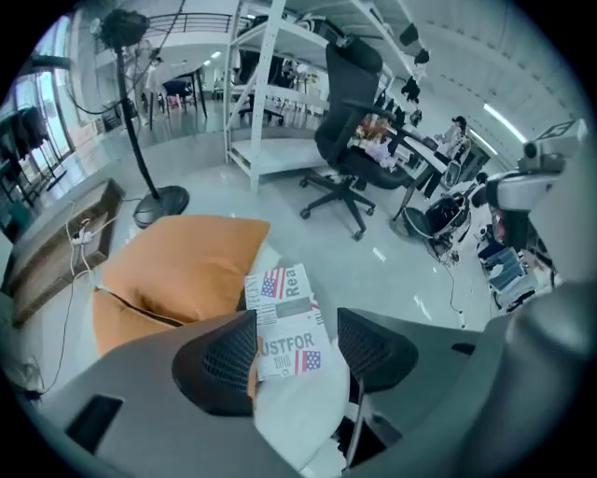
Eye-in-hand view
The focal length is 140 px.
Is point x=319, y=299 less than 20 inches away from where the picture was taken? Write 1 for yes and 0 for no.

0

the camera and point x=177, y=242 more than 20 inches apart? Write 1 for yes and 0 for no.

0

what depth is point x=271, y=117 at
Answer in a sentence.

Seen from the camera, point x=271, y=117 lies at a depth of 58.0 inches.

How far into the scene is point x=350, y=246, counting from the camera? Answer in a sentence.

Along the camera's viewing axis, point x=350, y=246 is 35.4 inches out.

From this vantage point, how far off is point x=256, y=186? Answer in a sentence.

Point x=256, y=186 has a depth from the camera of 38.6 inches.

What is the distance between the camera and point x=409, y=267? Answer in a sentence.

From where the picture was taken, point x=409, y=267 is about 35.8 inches away.

